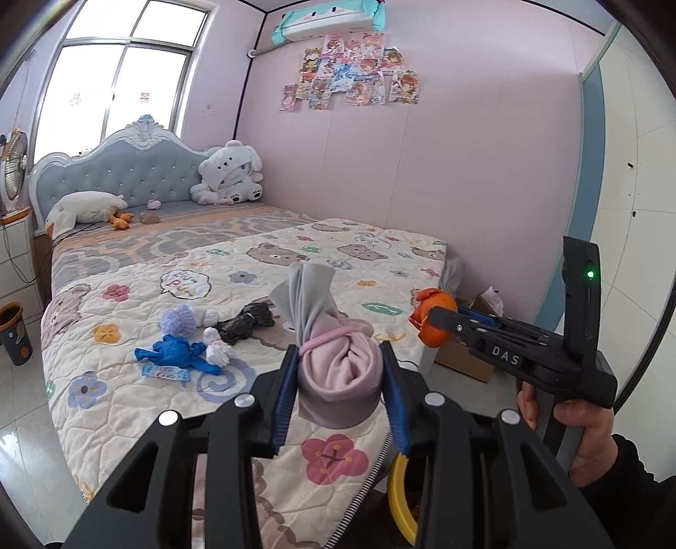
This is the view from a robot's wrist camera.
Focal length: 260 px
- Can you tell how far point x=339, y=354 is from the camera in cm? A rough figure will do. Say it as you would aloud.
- ten centimetres
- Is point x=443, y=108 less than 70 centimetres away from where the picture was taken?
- no
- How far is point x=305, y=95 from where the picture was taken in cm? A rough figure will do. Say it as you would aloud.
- one hundred seventy-five centimetres
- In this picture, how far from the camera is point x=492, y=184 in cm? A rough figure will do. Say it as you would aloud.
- one hundred thirty-four centimetres
